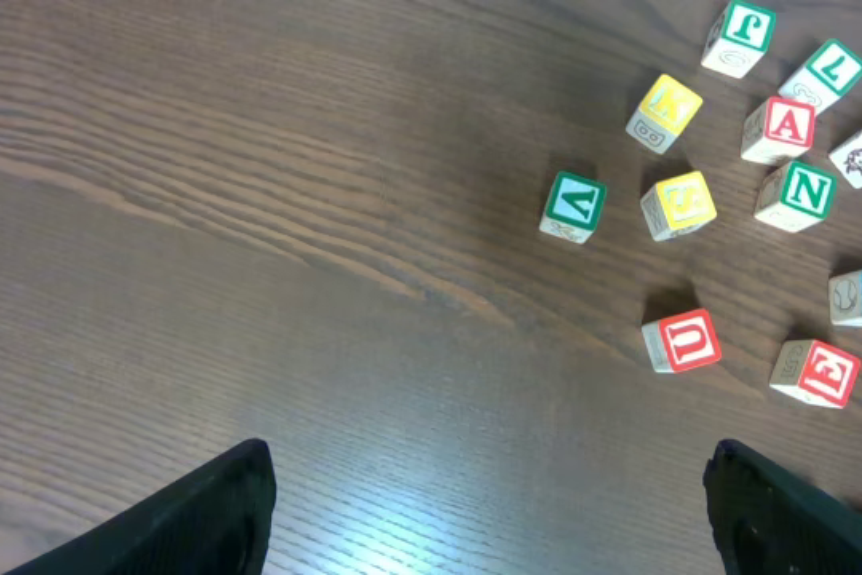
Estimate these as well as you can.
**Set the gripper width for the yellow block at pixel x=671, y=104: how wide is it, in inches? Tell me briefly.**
Approximately 1.1 inches.

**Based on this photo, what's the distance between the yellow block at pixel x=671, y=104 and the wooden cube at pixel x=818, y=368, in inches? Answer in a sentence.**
That's roughly 6.9 inches.

